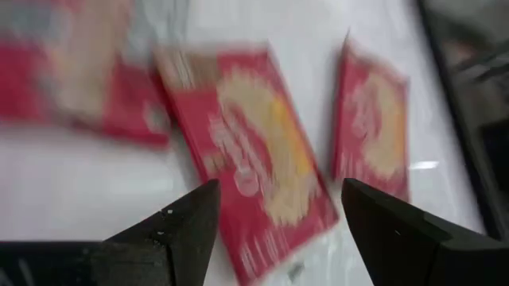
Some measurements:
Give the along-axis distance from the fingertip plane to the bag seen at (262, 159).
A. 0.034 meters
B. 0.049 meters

B.

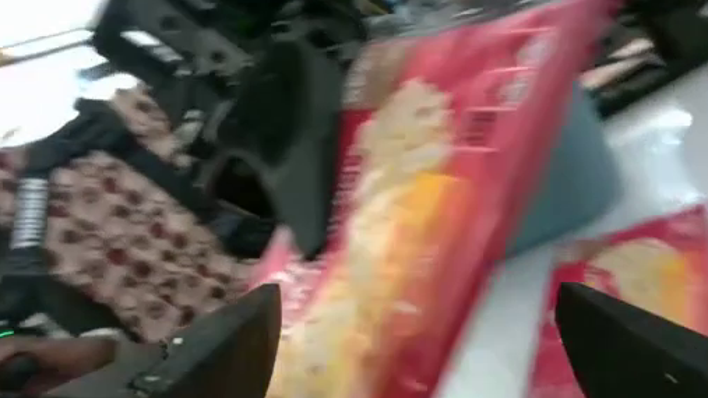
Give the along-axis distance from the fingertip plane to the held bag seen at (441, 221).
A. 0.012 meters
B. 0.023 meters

A.

